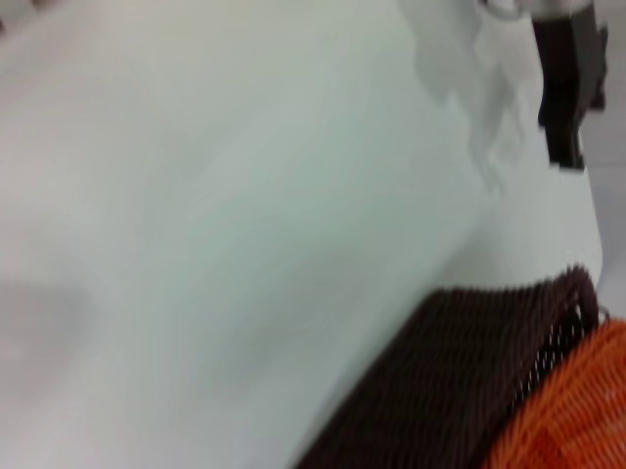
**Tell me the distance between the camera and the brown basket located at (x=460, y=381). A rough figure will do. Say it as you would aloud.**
thirty-two centimetres

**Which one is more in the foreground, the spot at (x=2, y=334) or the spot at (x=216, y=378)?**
the spot at (x=2, y=334)

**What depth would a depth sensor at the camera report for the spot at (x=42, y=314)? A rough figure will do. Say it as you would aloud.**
twenty-three centimetres

